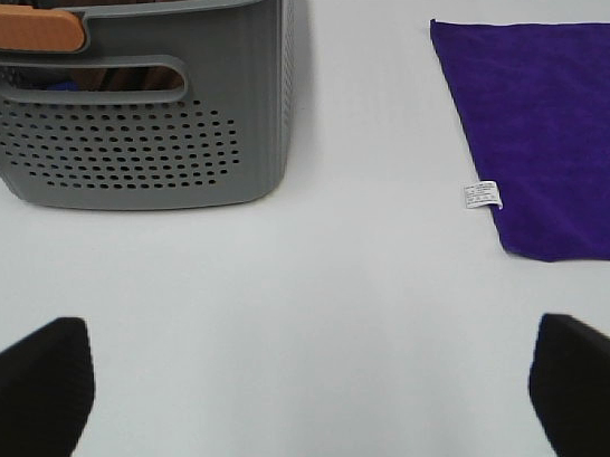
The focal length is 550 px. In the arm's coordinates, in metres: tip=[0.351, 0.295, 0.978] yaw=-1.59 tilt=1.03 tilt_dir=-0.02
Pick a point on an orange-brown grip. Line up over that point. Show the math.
Orange-brown grip: pixel (13, 25)
Going straight down, the gripper lands: below the picture
Offset right in the picture ≈ -0.158 m
Offset up in the picture ≈ 0.211 m
Picture right, in the arm's axes = (cos(yaw), sin(yaw)) = (cos(-1.59), sin(-1.59)) = (-0.019, -1.000)
Picture up, in the arm's axes = (-sin(yaw), cos(yaw)) = (1.000, -0.019)
Move = offset right * picture right + offset up * picture up = -0.158 * (-0.019, -1.000) + 0.211 * (1.000, -0.019) = (0.214, 0.154) m
New position = tip + move = (0.351, 0.295) + (0.214, 0.154) = (0.565, 0.449) m
Length of the move = sqrt(0.214^2 + 0.154^2) = 0.264 m
Lined up already (within 0.02 m)? 0.264 >= 0.02, so no
